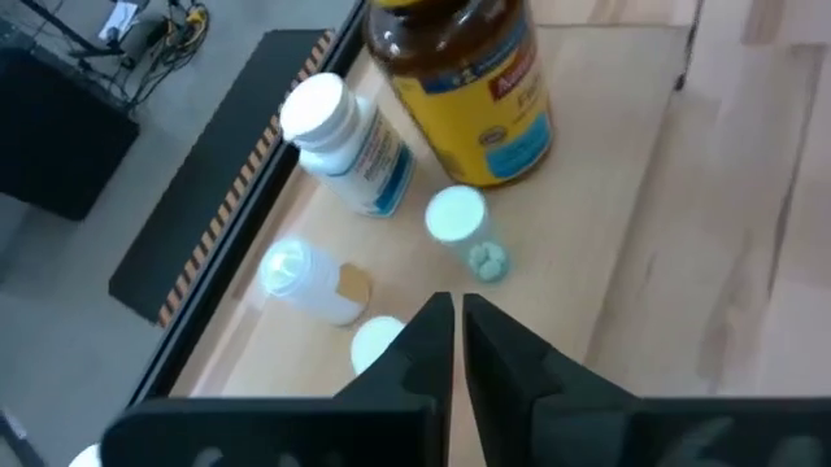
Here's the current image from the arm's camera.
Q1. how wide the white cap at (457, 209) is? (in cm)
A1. 2.7 centimeters

